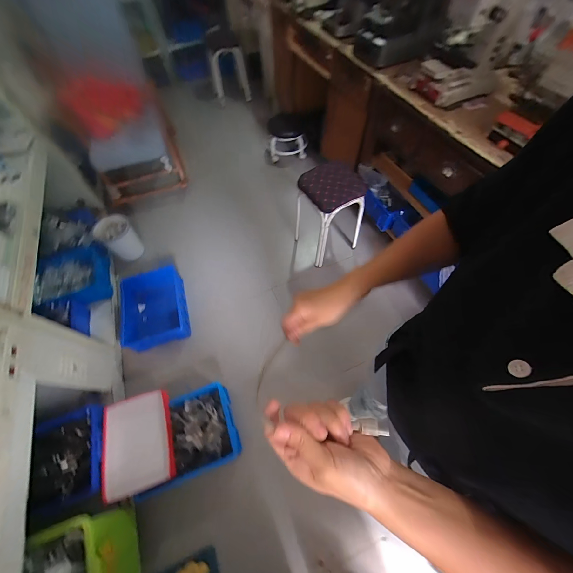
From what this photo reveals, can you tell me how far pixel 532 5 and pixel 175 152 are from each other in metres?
1.94

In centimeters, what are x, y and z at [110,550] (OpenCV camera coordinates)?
(-54.0, 81.3, 76.3)

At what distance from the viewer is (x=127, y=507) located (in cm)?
90.4

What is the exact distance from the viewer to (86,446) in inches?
39.38

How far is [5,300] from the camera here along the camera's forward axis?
82.3 centimetres

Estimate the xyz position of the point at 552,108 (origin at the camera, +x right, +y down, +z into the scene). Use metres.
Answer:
(0.791, -0.531, 0.739)

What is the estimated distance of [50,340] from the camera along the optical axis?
3.011ft

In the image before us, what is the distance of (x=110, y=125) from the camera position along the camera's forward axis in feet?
4.91

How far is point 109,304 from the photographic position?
4.775ft

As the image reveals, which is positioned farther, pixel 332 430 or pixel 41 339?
pixel 41 339

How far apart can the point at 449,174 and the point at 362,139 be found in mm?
589

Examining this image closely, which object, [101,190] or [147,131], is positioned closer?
[147,131]

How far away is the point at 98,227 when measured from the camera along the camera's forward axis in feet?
4.65

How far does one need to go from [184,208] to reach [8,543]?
1.75 metres

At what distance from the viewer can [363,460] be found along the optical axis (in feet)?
0.72

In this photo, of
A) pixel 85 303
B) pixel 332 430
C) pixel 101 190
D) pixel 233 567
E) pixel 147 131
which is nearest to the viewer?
pixel 332 430

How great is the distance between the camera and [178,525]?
0.95 m

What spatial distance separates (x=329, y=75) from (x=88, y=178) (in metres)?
1.70

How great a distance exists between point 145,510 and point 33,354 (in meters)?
0.70

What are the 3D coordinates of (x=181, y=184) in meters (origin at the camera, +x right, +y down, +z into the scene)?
(-0.776, -0.755, 1.829)

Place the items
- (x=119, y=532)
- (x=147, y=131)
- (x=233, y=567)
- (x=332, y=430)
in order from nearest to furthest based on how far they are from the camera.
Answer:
(x=332, y=430)
(x=119, y=532)
(x=233, y=567)
(x=147, y=131)

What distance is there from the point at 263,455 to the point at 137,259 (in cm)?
137.4

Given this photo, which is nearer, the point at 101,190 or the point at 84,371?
the point at 84,371
